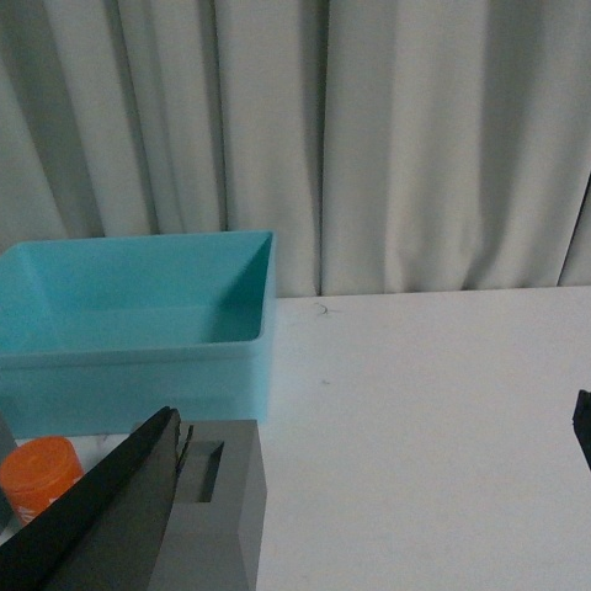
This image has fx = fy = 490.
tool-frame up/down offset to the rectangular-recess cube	down: 18.3 centimeters
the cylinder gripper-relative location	left: 18.5 centimeters; down: 18.5 centimeters; forward: 13.6 centimeters
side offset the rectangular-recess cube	left: 6.7 centimeters
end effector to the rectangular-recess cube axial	11.6 centimeters
